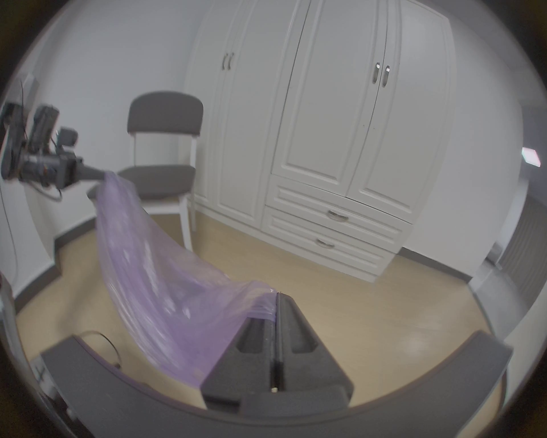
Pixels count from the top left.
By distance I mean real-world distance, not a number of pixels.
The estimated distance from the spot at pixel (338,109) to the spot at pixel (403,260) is 1375 mm.
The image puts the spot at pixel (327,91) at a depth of 504 mm.
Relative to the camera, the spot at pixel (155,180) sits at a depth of 434 mm.
